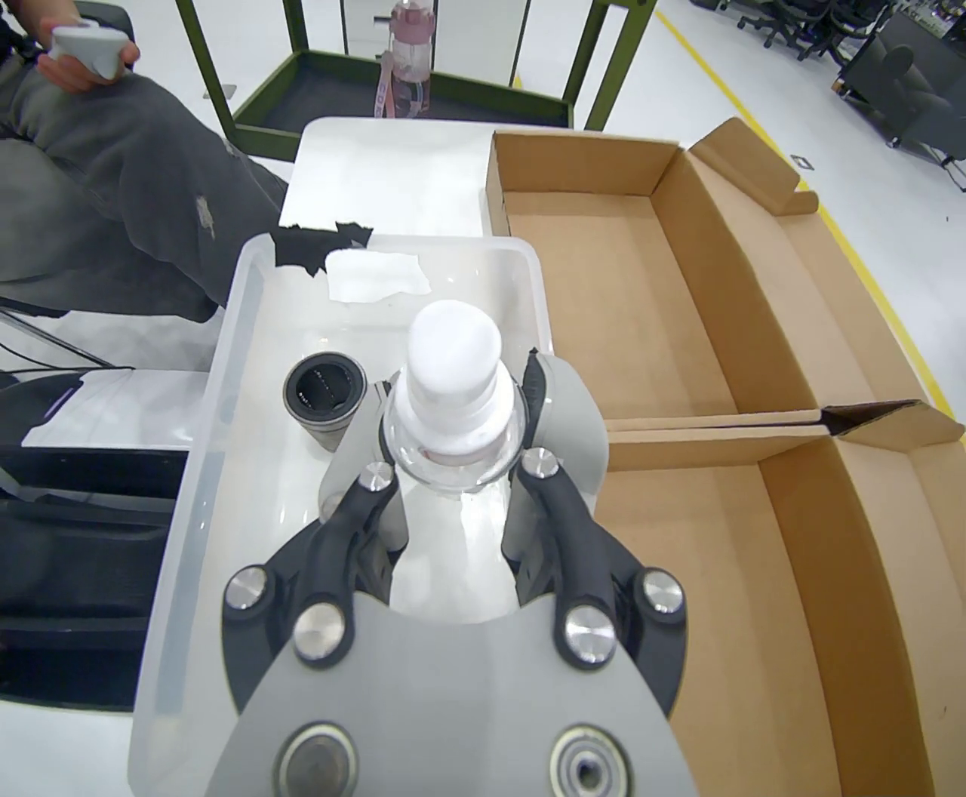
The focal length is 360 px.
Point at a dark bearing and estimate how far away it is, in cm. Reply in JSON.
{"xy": [324, 388], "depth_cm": 26.1}
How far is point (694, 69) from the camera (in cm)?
202.1
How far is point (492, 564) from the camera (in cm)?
25.5
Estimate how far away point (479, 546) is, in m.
0.259
